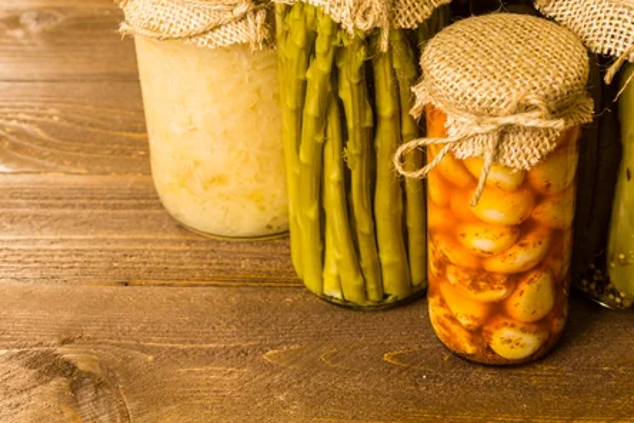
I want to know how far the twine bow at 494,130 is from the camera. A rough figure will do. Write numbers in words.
seven hundred thirty-three millimetres

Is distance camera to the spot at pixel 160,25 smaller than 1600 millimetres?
yes

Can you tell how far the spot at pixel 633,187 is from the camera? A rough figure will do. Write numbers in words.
eight hundred millimetres

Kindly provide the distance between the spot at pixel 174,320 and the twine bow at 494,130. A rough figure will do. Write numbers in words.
one hundred ninety-five millimetres

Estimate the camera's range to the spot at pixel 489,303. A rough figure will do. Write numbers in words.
seven hundred eighty-eight millimetres

